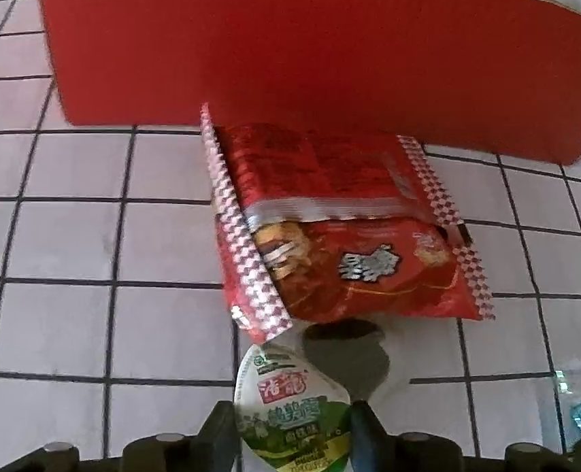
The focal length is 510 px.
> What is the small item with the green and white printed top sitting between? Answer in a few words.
the gripper's fingers
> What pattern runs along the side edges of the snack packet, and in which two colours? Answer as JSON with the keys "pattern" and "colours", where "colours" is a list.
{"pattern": "checkered", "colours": ["red", "white"]}
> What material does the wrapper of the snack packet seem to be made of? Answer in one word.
plastic
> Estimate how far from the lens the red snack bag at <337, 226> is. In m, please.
It's 0.171 m away.
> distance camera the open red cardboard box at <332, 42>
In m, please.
0.185 m.
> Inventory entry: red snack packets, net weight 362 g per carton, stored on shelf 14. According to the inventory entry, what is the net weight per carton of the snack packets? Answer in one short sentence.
The net weight is 362 g per carton.
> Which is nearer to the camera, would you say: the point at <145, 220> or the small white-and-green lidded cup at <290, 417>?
The small white-and-green lidded cup at <290, 417>, it seems.
